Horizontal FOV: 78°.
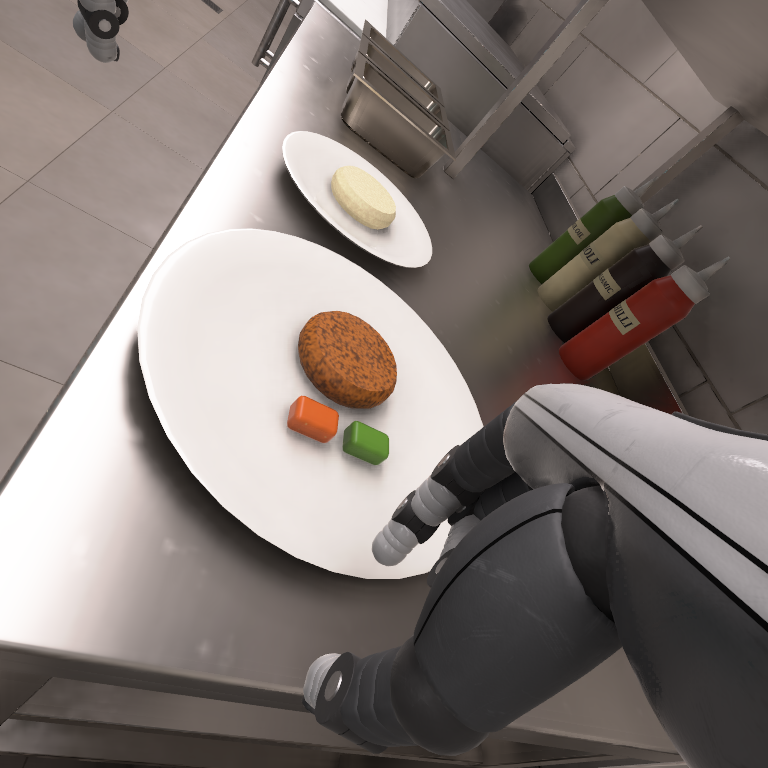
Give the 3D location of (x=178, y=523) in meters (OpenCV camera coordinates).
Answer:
(-0.098, 0.066, 0.226)

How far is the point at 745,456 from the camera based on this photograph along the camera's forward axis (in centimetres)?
6.3

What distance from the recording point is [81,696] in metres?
0.420

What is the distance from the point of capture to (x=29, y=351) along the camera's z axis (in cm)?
110.6

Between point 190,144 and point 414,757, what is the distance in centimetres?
218.5

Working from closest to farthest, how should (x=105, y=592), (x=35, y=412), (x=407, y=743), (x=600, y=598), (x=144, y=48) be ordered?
(x=600, y=598) < (x=407, y=743) < (x=105, y=592) < (x=35, y=412) < (x=144, y=48)

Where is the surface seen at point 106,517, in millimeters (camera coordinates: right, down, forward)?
(-122, 59, 208)

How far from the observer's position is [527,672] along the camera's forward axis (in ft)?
0.258

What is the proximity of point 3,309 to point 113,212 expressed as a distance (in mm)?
532

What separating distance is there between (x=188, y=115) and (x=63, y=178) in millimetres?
849

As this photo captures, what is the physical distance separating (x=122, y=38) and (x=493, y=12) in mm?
1613

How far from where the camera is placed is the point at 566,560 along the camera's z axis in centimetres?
7.6

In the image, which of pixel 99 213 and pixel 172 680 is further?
pixel 99 213

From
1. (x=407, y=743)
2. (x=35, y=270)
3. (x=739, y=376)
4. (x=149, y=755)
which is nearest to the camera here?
(x=407, y=743)

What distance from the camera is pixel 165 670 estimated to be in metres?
0.192

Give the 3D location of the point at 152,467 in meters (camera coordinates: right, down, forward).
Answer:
(-0.114, 0.041, 0.233)

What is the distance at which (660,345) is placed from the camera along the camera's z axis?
759 millimetres

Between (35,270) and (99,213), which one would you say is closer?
(35,270)

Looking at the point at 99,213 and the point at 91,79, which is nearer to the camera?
the point at 99,213

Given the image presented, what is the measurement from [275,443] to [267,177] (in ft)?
0.979

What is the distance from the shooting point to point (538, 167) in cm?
122.7

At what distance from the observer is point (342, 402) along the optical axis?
32.0 centimetres

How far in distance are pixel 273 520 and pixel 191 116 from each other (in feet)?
7.821
